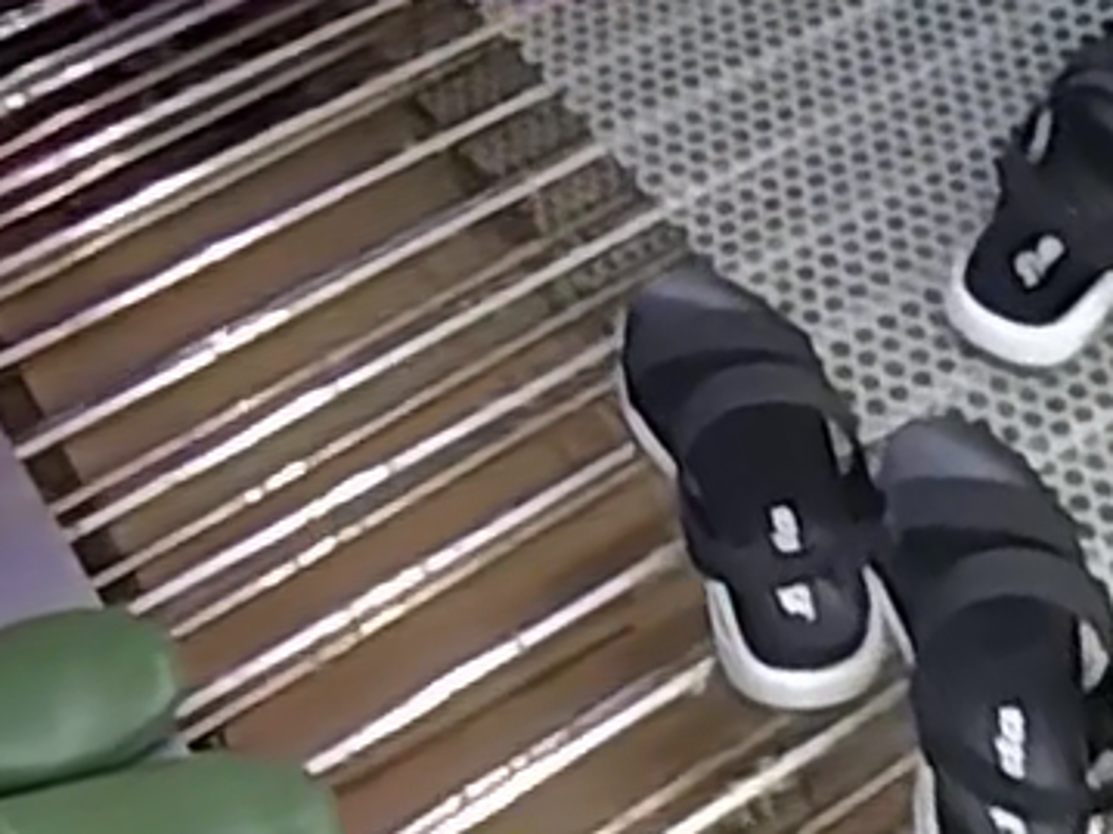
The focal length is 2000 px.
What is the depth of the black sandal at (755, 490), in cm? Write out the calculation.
Opposite edges: (682, 266), (847, 702)
Actual span ≈ 21.0 cm
Span in the image = sqrt((847 - 682)^2 + (702 - 266)^2) = 466 px
Depth = focal length * actual span / span in the image = 2000 * 21.0 / 466 = 90.1 cm
